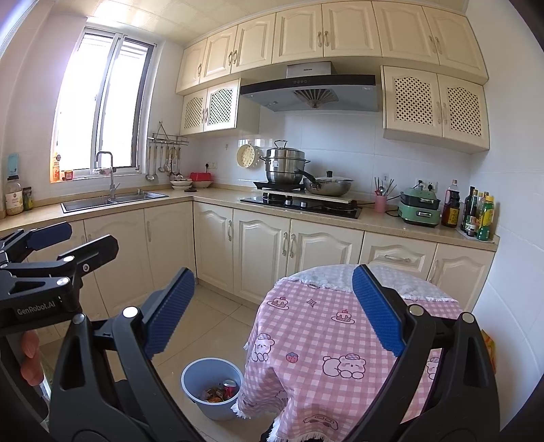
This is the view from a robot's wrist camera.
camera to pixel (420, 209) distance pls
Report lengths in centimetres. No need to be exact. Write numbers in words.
Ninety-two centimetres.
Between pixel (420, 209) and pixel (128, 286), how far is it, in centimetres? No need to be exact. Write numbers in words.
One hundred eighty-two centimetres.
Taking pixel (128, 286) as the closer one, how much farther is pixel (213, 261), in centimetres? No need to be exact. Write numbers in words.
Forty-six centimetres.
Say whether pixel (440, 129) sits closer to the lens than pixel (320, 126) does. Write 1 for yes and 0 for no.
1
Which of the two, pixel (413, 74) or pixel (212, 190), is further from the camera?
Pixel (212, 190).
